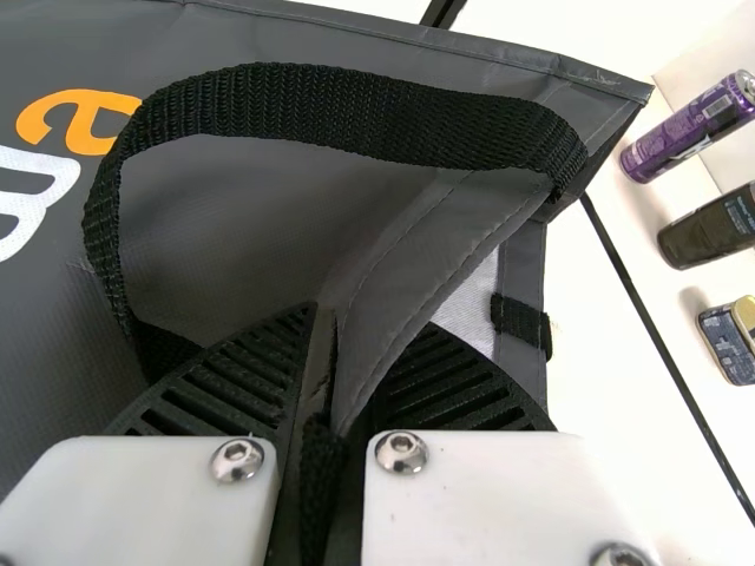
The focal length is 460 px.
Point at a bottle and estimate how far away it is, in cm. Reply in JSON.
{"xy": [716, 230], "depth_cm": 53.2}
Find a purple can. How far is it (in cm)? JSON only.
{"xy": [724, 106], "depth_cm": 51.3}
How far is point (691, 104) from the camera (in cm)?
55.1
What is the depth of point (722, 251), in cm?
54.0
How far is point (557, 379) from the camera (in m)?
0.45
